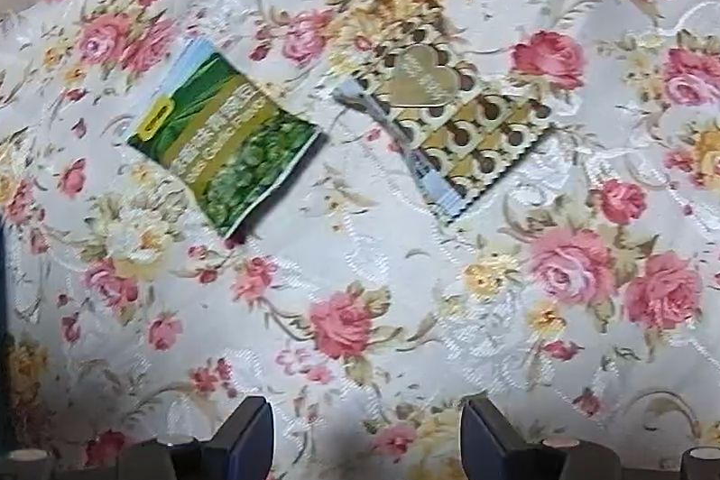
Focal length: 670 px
1. Which object has less sideways clearance from the picture's left border, the green pea packet located at column 226, row 138 or the gold heart-patterned packet located at column 448, row 116?
the green pea packet
2. Supposing the image were spun a quarter turn four times, would the gold heart-patterned packet located at column 448, row 116 lie to the left or right of the green pea packet located at column 226, row 138?
right
